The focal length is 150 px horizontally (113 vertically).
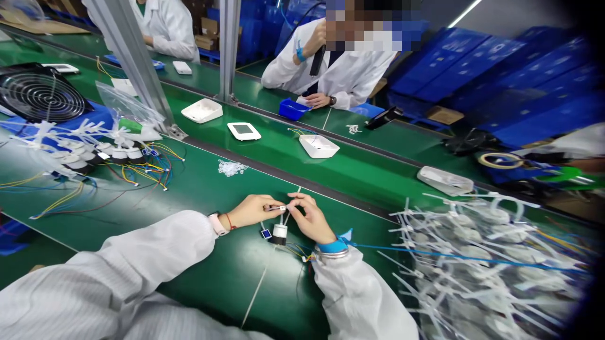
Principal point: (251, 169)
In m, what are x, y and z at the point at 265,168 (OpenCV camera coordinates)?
(0.040, -0.004, 0.426)

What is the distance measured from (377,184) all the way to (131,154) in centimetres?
71.3

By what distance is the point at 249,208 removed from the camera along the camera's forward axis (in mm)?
282

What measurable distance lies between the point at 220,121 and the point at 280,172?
1.180 ft

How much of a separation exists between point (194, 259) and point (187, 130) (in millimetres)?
479

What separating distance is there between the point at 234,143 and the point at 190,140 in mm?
134

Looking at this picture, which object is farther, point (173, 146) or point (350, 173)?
point (350, 173)

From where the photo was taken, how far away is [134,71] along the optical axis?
27.6 cm

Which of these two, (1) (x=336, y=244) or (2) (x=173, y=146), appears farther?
(2) (x=173, y=146)

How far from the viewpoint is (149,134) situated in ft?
1.344

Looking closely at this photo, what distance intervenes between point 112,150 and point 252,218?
376 mm

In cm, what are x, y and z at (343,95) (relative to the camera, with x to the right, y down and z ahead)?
(46.4, -49.5, 73.9)

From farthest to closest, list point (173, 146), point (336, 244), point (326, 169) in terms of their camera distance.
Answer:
1. point (326, 169)
2. point (173, 146)
3. point (336, 244)

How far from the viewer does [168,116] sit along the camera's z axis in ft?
1.290

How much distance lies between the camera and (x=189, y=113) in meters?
0.530

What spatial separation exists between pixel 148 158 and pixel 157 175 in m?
0.078

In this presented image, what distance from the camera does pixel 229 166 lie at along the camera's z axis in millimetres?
404

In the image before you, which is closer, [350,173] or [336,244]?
[336,244]

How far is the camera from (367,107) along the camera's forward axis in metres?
1.402

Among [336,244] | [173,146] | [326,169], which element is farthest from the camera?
[326,169]

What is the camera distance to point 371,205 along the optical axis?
41.0cm

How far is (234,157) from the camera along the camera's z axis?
43.3 cm

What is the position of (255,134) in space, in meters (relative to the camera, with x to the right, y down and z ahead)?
(0.015, -0.159, 0.508)
